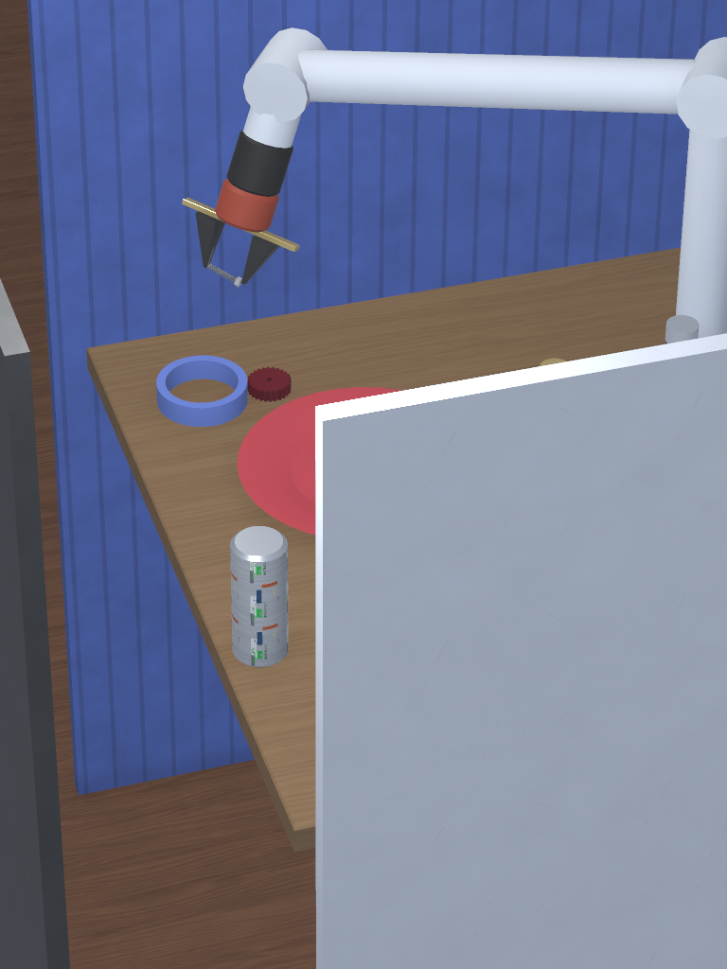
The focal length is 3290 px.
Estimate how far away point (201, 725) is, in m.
4.075
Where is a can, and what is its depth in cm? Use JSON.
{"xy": [259, 596], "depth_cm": 304.0}
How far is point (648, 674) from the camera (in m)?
2.771
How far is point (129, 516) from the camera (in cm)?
384.7
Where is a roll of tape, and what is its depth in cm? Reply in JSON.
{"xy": [205, 410], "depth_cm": 338.8}
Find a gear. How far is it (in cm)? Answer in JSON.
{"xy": [269, 384], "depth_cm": 343.9}
